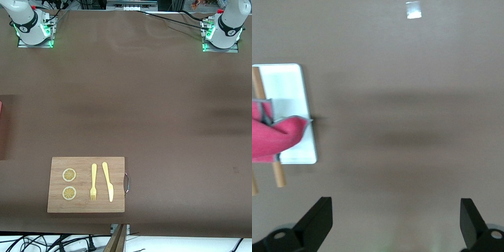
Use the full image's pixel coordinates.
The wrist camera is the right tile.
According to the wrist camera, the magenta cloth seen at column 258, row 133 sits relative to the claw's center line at 2.2 cm up.
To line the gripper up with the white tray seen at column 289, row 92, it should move 26.5 cm left and 9.5 cm up.
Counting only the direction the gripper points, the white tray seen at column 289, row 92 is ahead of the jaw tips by 33.1 cm.
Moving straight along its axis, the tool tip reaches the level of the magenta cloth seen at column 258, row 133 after 20.1 cm.
